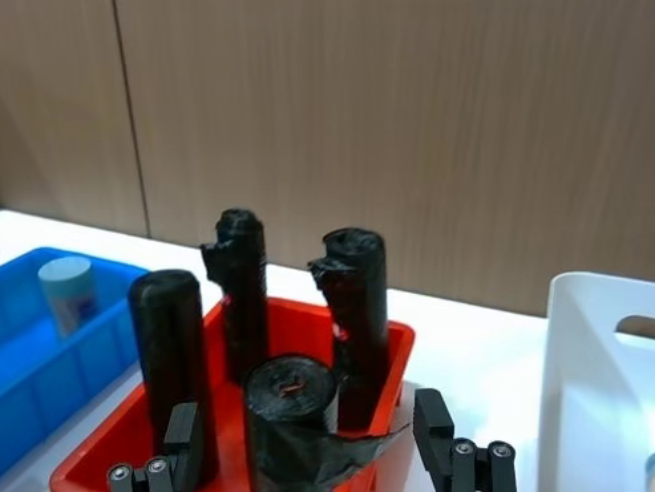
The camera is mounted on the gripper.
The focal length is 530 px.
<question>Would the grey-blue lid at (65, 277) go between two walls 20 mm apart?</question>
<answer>no</answer>
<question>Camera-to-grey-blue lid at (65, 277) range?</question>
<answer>about 497 mm</answer>
